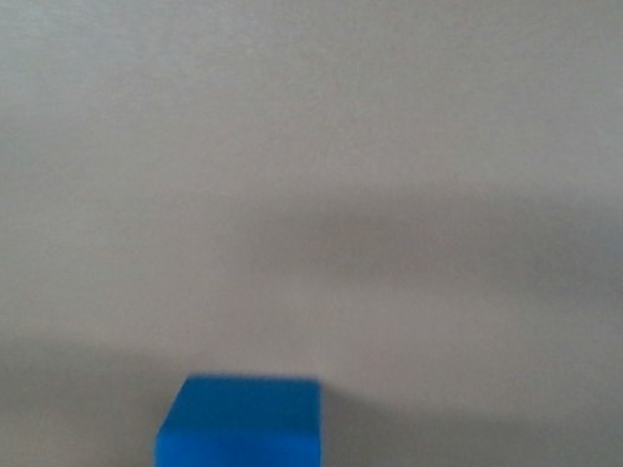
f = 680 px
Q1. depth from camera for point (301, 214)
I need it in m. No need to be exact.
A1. around 0.24 metres

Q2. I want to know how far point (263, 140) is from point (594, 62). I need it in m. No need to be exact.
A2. around 0.11 metres

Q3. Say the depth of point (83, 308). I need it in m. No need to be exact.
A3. around 0.24 metres

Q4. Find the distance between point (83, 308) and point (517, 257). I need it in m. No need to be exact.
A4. around 0.16 metres

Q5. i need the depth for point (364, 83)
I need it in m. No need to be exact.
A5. around 0.23 metres

